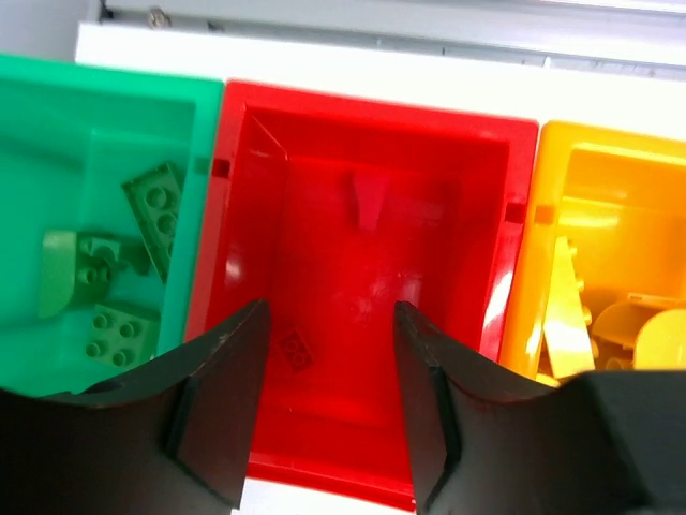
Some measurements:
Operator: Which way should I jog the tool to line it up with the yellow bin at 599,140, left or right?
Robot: Easy: right.
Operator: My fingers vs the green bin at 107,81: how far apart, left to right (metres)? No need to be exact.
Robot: 0.10m to the left, approximately.
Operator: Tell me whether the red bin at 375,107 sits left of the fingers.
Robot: no
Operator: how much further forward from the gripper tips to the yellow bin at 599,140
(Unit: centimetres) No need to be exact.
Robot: 5cm or so.
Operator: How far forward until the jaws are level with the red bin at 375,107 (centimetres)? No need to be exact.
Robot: Approx. 6cm.
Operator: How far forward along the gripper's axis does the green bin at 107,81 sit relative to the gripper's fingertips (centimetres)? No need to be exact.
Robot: Roughly 9cm.
